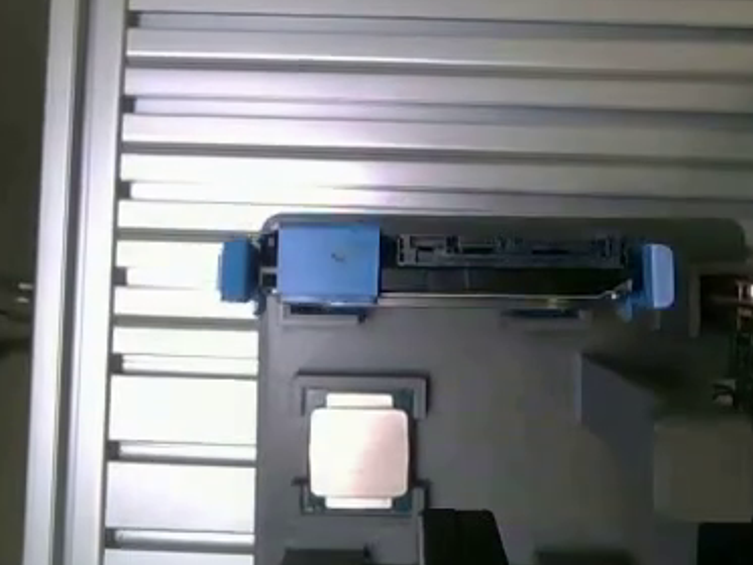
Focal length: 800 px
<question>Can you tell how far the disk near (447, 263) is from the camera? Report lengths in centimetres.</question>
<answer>20.3cm.</answer>
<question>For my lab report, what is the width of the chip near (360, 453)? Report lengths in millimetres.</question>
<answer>41mm.</answer>
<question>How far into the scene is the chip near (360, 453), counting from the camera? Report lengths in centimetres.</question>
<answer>33.3cm.</answer>
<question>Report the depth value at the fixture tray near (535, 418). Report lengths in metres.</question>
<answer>0.344m.</answer>
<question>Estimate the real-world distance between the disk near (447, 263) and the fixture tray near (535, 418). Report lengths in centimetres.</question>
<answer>16.6cm.</answer>
